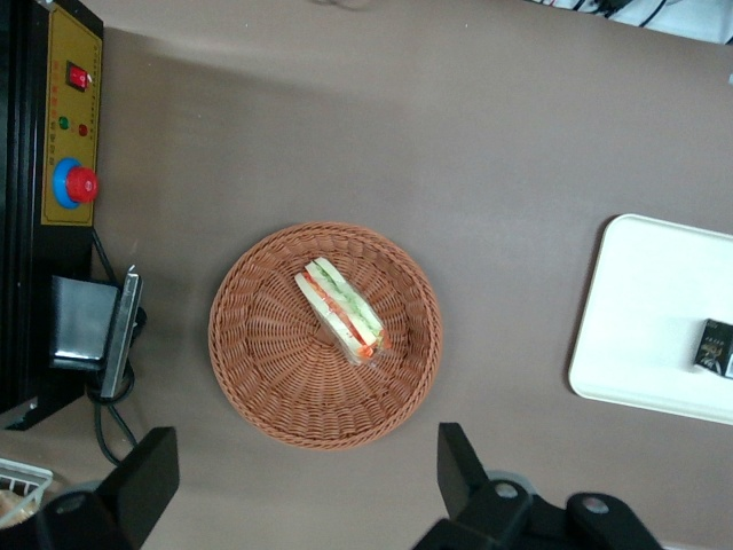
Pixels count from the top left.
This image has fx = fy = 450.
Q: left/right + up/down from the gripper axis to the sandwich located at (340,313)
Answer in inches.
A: Left 0.8 inches; down 1.7 inches
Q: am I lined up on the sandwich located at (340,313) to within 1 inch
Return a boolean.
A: False
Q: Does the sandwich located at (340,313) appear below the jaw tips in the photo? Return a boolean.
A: False
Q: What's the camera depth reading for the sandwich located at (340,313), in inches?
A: 20.1 inches
